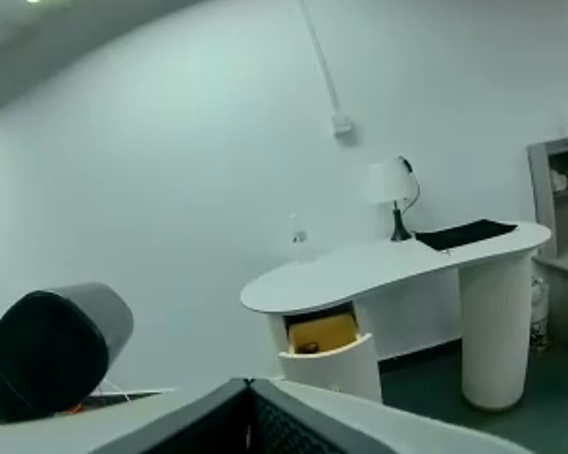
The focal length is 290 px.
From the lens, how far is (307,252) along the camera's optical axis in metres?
1.28

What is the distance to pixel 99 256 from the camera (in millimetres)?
1433

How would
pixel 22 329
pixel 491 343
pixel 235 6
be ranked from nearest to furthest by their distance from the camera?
pixel 22 329, pixel 491 343, pixel 235 6

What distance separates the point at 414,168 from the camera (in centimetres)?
134.7

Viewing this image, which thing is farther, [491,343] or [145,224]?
[145,224]

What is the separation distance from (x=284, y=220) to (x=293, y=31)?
928mm

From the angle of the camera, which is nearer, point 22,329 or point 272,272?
point 22,329

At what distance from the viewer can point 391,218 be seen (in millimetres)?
1377

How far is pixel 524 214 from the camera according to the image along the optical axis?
1343mm

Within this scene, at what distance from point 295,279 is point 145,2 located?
1642 millimetres

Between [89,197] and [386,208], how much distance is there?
1.55 m

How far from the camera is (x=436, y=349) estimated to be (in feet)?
4.77

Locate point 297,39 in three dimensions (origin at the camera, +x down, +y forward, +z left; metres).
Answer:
(-0.910, 1.291, -0.080)

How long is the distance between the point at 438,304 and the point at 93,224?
1915 mm

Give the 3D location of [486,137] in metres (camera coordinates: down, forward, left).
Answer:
(-0.455, 1.314, -1.023)

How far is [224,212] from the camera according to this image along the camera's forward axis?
1391 millimetres

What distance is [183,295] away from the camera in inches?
56.81

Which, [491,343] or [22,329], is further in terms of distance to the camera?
[491,343]

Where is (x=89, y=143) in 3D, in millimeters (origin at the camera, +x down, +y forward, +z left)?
(-472, 1360, 1047)

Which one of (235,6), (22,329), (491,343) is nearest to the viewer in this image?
(22,329)

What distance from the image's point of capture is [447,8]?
4.083ft

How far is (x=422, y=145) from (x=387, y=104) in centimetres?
25.2

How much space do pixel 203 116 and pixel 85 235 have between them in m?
0.94
